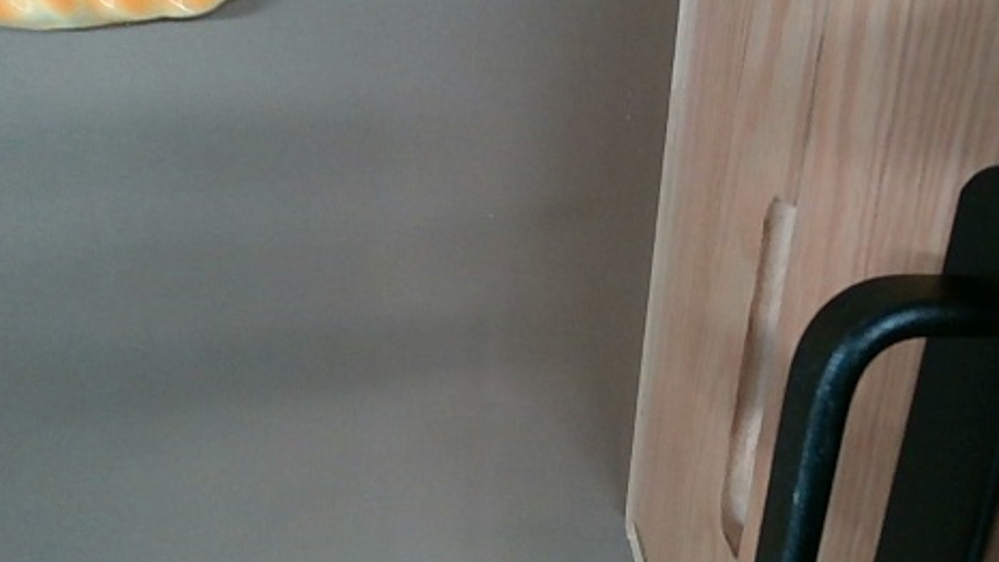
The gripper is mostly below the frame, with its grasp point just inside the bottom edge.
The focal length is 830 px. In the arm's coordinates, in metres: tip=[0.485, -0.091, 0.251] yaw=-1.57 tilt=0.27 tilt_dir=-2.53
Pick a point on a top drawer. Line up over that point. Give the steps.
Top drawer: pixel (940, 191)
Going straight down, the gripper lands at: (511, 206)
Offset right in the image ≈ 0.080 m
Offset up in the image ≈ 0.065 m
Image right, in the arm's axes = (cos(yaw), sin(yaw)) = (cos(-1.57), sin(-1.57)) = (0.001, -1.000)
Image up, in the arm's axes = (-sin(yaw), cos(yaw)) = (1.000, 0.001)
Move = offset right · image right + offset up · image up = 0.080 · (0.001, -1.000) + 0.065 · (1.000, 0.001) = (0.065, -0.080) m
New position = tip + move = (0.485, -0.091) + (0.065, -0.080) = (0.550, -0.171) m
Distance to move = √(0.065² + (-0.080)²) = 0.103 m
Lined up before moving (within 0.02 m)? 0.103 ≥ 0.02, so no
